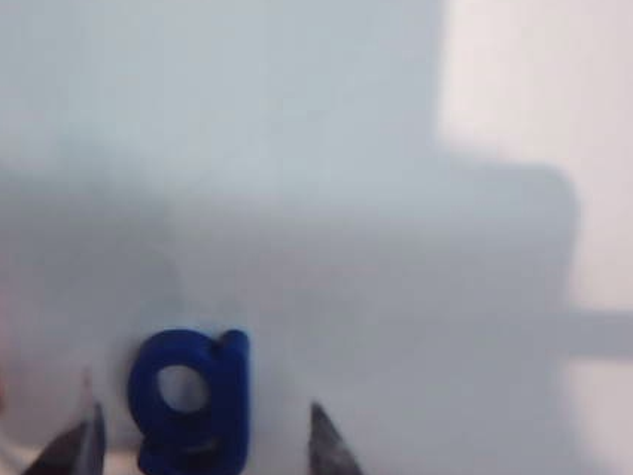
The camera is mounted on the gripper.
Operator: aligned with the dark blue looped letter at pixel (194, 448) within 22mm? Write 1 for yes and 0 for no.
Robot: 0
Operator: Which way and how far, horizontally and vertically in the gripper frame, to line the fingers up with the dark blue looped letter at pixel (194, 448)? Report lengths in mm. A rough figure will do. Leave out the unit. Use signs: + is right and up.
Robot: [-6, -36]
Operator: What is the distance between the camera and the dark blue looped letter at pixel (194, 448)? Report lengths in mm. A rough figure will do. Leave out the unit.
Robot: 133
